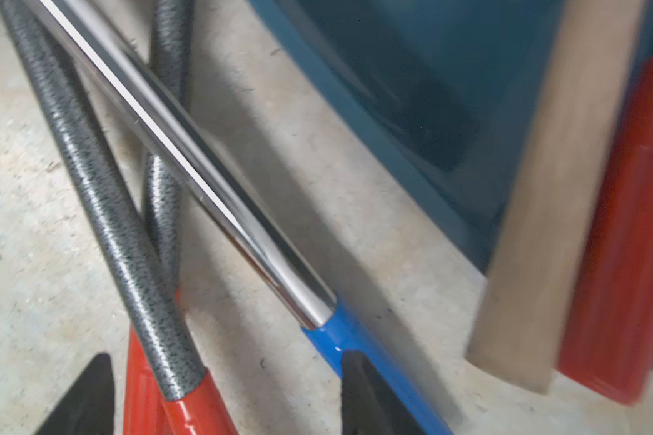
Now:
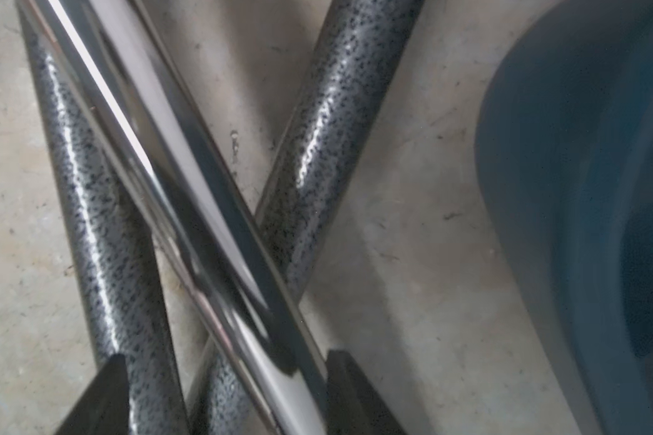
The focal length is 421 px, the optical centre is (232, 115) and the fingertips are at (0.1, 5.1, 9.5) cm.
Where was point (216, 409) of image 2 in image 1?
[155, 201]
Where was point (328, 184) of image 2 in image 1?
[180, 52]
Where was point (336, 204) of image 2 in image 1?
[188, 61]
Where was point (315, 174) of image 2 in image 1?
[172, 49]
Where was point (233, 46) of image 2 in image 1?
out of view
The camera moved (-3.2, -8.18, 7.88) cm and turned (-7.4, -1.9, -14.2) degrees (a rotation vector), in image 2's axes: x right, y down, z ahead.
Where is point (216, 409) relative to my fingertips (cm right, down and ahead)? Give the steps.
In image 1: (155, 201)
Lens distortion: small
With the camera's turn undone = (155, 201) rotated by (7.4, 1.9, 14.2) degrees = (159, 126)
Shift in y = 126 − 409 = -283 px
Pixels from centre = 126 − 115 = 11 px
Depth = (focal length × move down − pixels from centre × move ahead) / shift = (421 × (-8.18) − 11 × 7.88) / (-283) = (-3443.78 − 86.68) / (-283) = -3530.46 / (-283) = 12.5 cm
Right of the camera ≈ -0.5 cm
Down from the camera ≈ 8.1 cm
From the fingertips = (right, down, depth) − fingertips = (-0.5, 8.1, 12.5) − (0.1, 5.1, 9.5) = (-0.6, 3.0, 3.0) cm
Would closing now pinch that exact spot? no
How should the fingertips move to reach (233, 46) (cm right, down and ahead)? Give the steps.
In image 1: out of view, so can't triangulate
Depth ≈ 13.4 cm
Right of the camera ≈ 0.0 cm
Down from the camera ≈ -2.0 cm
From the fingertips = (right, down, depth) − fingertips = (0.0, -2.0, 13.4) − (0.1, 5.1, 9.5) = (-0.1, -7.1, 3.9) cm
Would closing now pinch that exact spot? no
